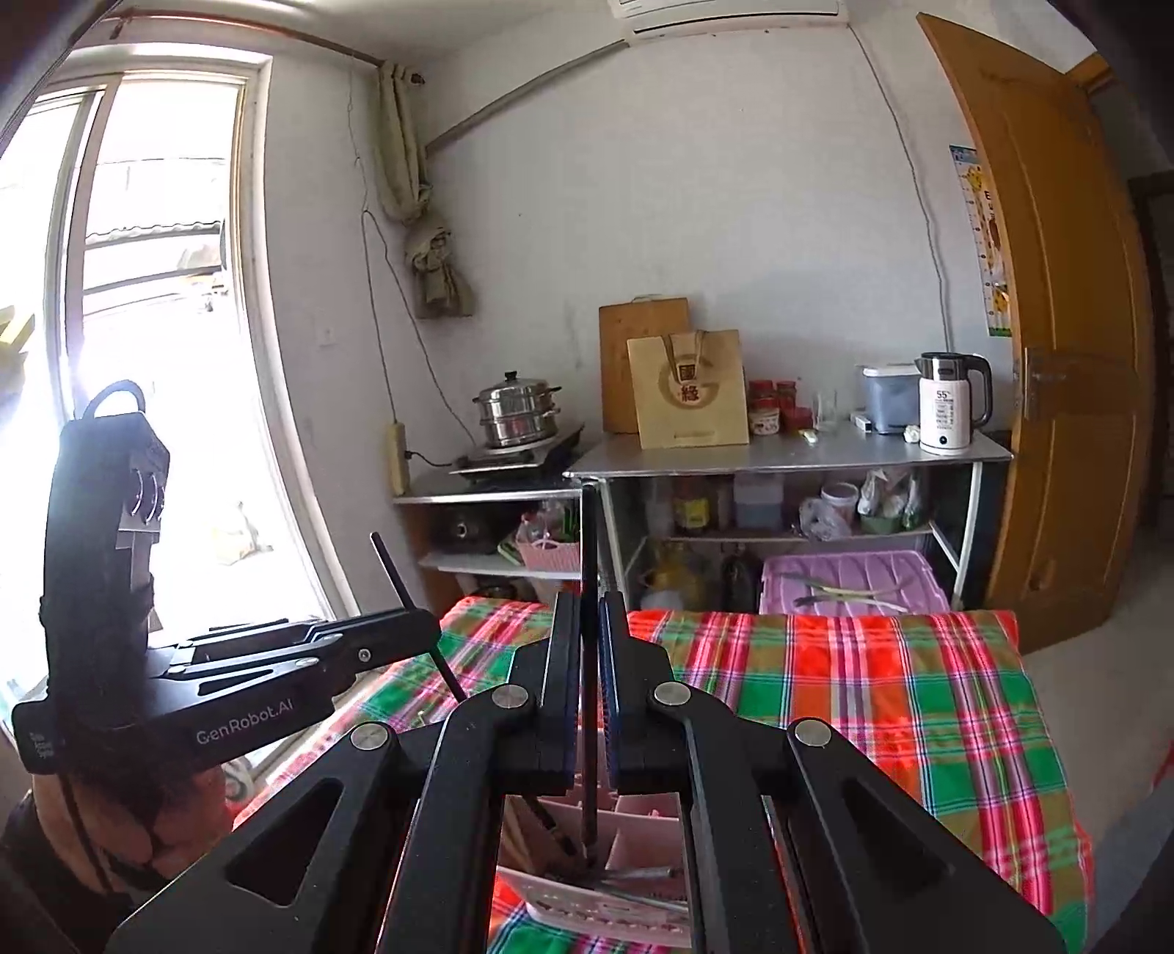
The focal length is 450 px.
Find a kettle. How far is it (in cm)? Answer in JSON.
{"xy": [947, 425], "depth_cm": 79.0}
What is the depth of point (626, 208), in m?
1.299
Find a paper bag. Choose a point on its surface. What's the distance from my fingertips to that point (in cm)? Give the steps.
Where the fingertips would meet: pixel (587, 617), depth ≈ 12.9 cm
Paper bag: pixel (687, 379), depth ≈ 117.3 cm
Forward = object depth − fingertip depth = 117.3 − 12.9 = 104.4 cm
Right of the fingertips ≈ 27.7 cm
Down from the fingertips ≈ -34.4 cm
Distance = √(forward² + right² + down²) = √(104.4² + 27.7² + (-34.4)²) = 113.4 cm
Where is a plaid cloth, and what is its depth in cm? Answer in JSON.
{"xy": [935, 697], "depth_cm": 30.8}
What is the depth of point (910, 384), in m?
0.969
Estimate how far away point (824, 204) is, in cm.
105.8
